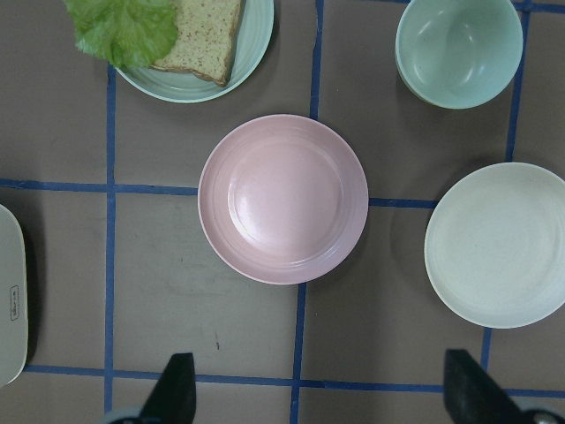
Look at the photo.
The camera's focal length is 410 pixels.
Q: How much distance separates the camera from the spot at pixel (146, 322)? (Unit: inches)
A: I'd say 20.3 in.
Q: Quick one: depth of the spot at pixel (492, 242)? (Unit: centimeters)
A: 50.3 cm from the camera.
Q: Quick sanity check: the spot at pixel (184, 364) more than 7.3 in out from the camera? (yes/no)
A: no
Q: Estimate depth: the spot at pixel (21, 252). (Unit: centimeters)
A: Maybe 48.6 cm.
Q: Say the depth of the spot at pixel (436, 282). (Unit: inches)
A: That's 19.3 in.
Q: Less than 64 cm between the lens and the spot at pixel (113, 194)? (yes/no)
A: yes
